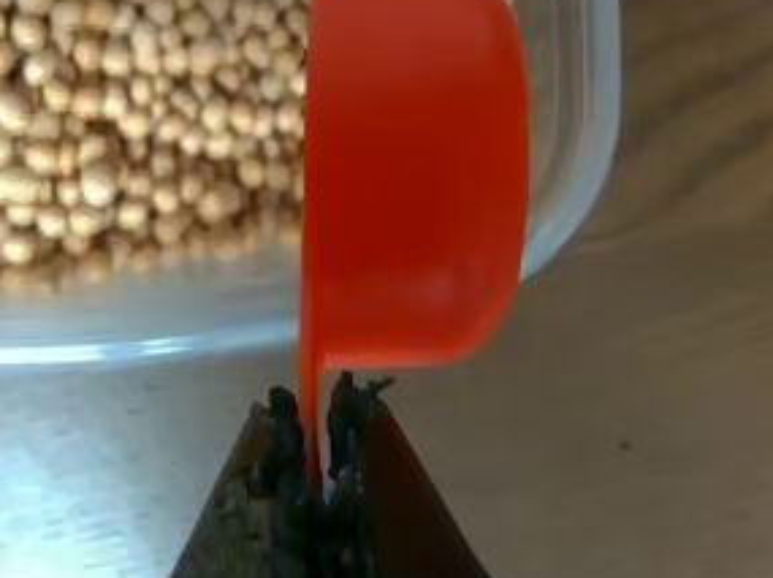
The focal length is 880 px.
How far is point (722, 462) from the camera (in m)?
0.276
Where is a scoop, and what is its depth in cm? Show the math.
Pixel: (419, 99)
Edge pixels: (308, 194), (528, 199)
Size in the image = √((528 - 308)² + (199 - 194)²) = 220 px
Actual size ≈ 2.6 cm
Distance from the camera = focal length × actual size / size in the image = 880 × 2.6 / 220 = 10.4 cm
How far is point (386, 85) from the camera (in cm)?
9.9
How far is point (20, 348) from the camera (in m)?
0.160
